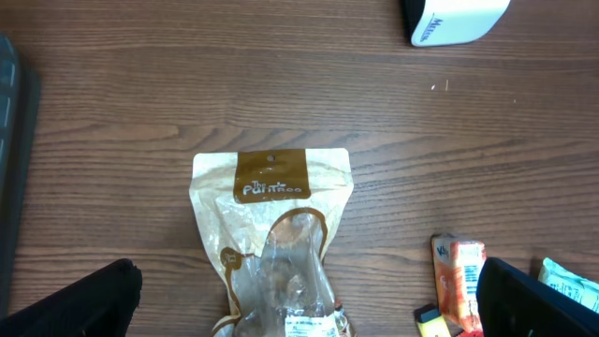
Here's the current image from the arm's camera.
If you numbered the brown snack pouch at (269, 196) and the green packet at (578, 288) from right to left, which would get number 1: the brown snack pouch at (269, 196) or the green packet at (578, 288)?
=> the green packet
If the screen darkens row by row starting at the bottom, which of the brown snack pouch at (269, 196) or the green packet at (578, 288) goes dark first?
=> the green packet
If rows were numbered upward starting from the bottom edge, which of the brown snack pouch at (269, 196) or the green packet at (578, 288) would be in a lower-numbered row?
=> the green packet
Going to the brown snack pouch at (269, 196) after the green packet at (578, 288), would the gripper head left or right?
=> left
